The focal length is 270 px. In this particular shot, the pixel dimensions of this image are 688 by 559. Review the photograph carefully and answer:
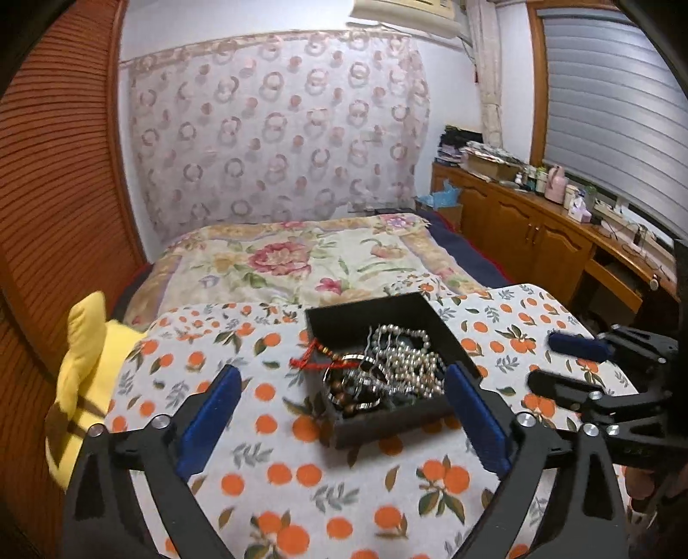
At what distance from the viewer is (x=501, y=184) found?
1.39 meters

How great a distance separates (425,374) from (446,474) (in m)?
0.10

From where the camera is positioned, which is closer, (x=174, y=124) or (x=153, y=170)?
(x=174, y=124)

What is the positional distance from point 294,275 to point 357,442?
2.584 feet

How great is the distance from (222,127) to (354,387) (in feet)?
6.42

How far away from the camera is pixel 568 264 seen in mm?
988

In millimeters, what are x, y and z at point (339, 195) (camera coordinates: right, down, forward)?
(-36, -765, 1994)

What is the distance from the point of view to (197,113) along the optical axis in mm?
1329

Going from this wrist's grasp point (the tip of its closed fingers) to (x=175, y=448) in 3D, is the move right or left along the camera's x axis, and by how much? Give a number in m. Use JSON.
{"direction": "left", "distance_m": 0.050}

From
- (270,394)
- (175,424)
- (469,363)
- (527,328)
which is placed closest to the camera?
(175,424)

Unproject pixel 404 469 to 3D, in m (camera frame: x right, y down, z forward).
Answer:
(0.050, 0.146, 0.180)

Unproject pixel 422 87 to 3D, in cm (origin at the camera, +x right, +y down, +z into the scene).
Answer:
(62.8, -163.3, 156.8)

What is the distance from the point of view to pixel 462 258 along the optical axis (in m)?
1.05

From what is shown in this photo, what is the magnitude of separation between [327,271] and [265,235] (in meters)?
0.45

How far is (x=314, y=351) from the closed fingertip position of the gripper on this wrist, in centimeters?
9.4

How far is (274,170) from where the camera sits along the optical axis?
69.22 inches

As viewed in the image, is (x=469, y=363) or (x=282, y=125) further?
(x=282, y=125)

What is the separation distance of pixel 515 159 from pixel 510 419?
190.9 centimetres

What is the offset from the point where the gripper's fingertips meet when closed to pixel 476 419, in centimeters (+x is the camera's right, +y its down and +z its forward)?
(4.8, 1.1, -5.2)

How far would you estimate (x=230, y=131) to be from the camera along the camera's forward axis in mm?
1496

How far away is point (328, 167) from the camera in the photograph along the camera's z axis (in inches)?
72.55

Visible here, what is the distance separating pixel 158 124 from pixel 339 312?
2068mm

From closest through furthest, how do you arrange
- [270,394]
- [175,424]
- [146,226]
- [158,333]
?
[175,424], [270,394], [158,333], [146,226]

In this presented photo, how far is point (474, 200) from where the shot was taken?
1627 mm

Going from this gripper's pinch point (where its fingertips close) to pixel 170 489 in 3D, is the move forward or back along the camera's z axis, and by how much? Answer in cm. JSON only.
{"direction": "back", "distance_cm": 9.1}

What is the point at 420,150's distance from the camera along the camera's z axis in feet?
6.28
